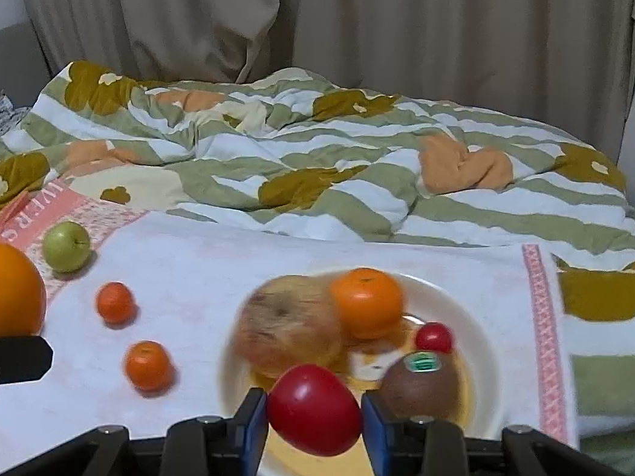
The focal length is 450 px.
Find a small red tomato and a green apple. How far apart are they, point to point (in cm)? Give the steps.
Small red tomato: at (434, 337), depth ≈ 32.0 cm
Green apple: at (65, 246), depth ≈ 41.8 cm
Difference in the image plane ≈ 35.3 cm
Depth difference = 41.8 - 32.0 = 9.8 cm
Straight-line distance = sqrt(difference in the image plane^2 + depth difference^2) = sqrt(35.3^2 + 9.8^2) = 36.6 cm
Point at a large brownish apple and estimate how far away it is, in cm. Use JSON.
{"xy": [289, 332], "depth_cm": 28.2}
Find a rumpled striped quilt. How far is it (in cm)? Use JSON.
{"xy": [307, 163], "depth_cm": 96.6}
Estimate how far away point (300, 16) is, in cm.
126.8
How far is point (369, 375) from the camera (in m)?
0.330
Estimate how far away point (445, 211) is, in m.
0.836
